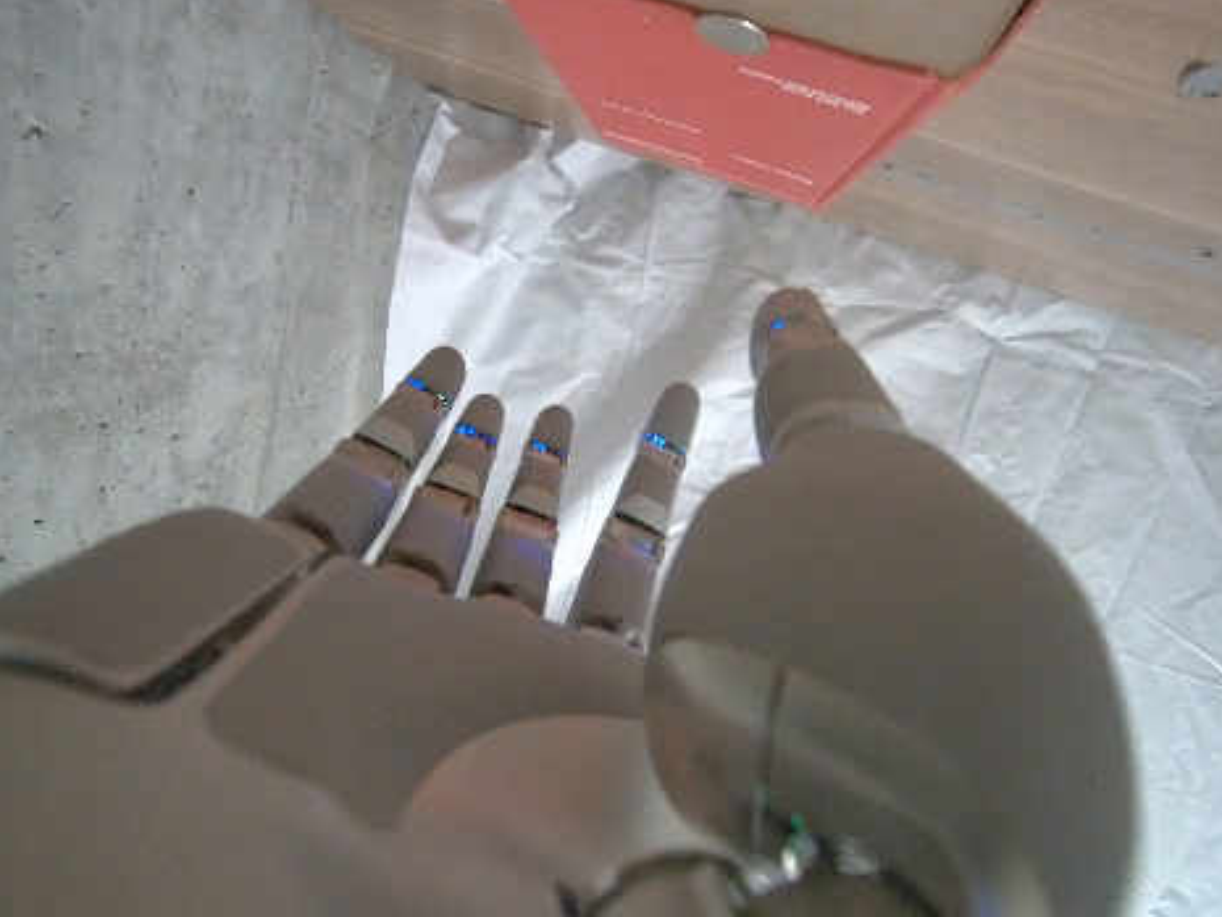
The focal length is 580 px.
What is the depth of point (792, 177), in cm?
33.1
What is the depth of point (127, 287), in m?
0.396
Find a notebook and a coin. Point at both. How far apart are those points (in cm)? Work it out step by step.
Notebook: at (773, 77), depth ≈ 20.6 cm
Coin: at (731, 32), depth ≈ 17.9 cm
Offset in the image plane ≈ 2.2 cm
Depth offset = 20.6 − 17.9 = 2.7 cm
Total distance = √(offset in the image plane² + depth offset²) = √(2.2² + 2.7²) = 3.5 cm
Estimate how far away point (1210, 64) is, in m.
0.186
